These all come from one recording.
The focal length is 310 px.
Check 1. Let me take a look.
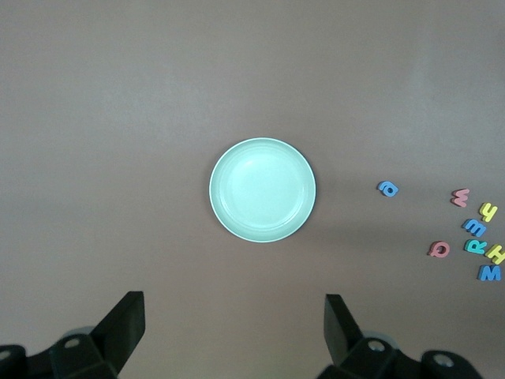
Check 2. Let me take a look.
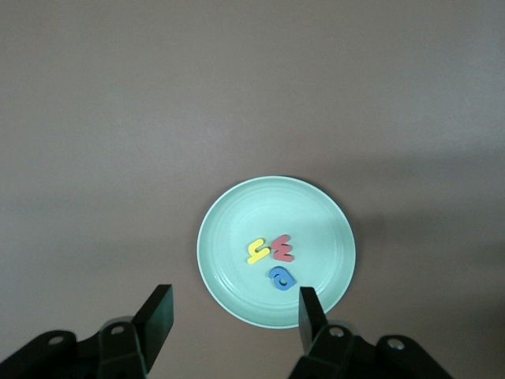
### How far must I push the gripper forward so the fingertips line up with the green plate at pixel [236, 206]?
Close to 0.243 m.

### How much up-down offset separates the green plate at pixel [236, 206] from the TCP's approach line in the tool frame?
Estimate: 0.023 m up.

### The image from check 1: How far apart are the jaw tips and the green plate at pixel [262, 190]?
approx 0.440 m

